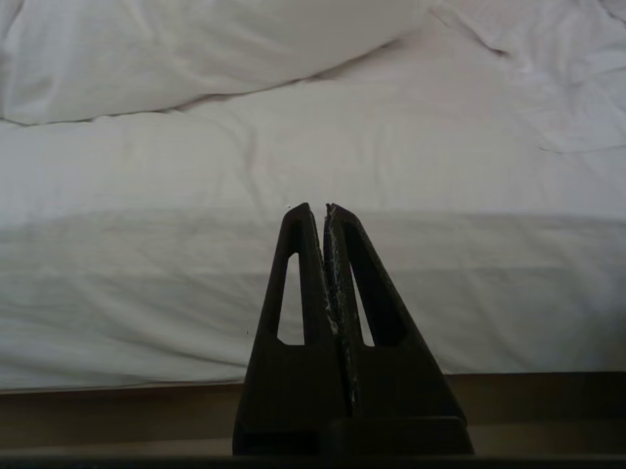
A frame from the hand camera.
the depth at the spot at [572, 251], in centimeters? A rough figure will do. about 42cm
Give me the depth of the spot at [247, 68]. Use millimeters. about 517mm
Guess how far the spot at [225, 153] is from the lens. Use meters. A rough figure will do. about 0.43m
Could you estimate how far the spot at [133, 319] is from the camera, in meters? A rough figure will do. about 0.43m
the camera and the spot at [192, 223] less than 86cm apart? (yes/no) yes
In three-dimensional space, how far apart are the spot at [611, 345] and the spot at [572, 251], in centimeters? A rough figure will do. about 16cm
